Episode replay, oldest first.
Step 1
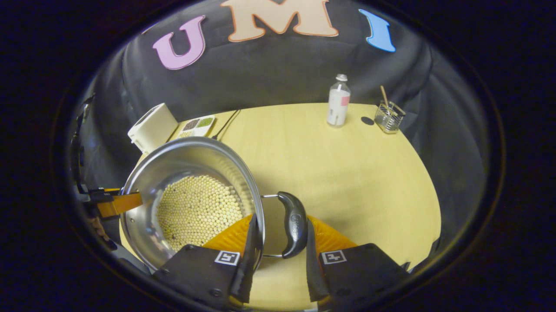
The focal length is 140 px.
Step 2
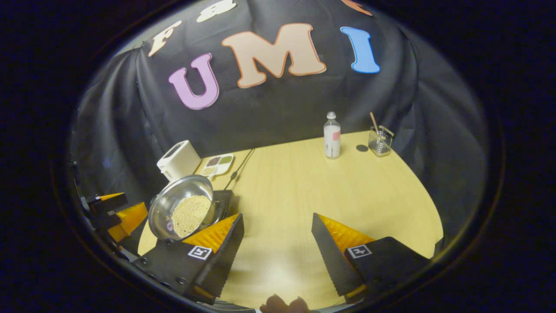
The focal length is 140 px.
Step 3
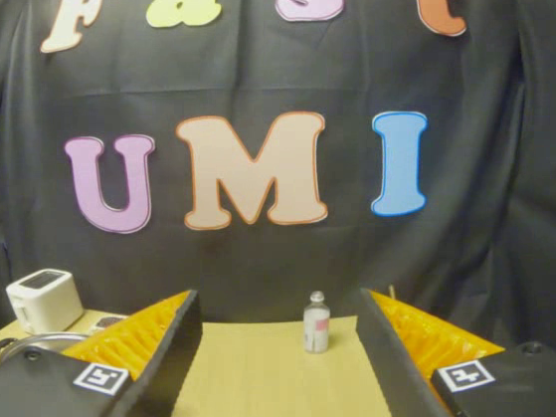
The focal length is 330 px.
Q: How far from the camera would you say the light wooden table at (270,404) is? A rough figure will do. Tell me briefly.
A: Close to 53 cm.
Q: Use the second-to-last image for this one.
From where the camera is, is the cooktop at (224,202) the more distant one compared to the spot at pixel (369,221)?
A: Yes.
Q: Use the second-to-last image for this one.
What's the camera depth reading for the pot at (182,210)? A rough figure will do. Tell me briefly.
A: Its depth is about 36 cm.
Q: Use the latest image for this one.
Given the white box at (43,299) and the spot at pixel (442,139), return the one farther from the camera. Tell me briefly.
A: the spot at pixel (442,139)
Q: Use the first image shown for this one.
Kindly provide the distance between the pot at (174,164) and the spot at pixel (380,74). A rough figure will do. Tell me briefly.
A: Estimated: 77 cm.
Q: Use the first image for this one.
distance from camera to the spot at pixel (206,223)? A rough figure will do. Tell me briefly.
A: 18 cm, roughly.
